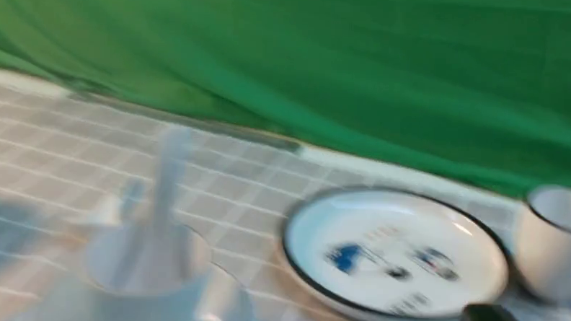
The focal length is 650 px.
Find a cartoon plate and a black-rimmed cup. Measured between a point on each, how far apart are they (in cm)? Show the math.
Cartoon plate: pixel (397, 257), depth ≈ 54.5 cm
Black-rimmed cup: pixel (567, 241), depth ≈ 48.3 cm
Offset across the image ≈ 11.8 cm
Depth offset = 54.5 − 48.3 = 6.2 cm
Distance = √(offset across the image² + depth offset²) = √(11.8² + 6.2²) = 13.3 cm
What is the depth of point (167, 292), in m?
0.350
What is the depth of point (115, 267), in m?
0.389
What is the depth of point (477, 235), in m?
0.565
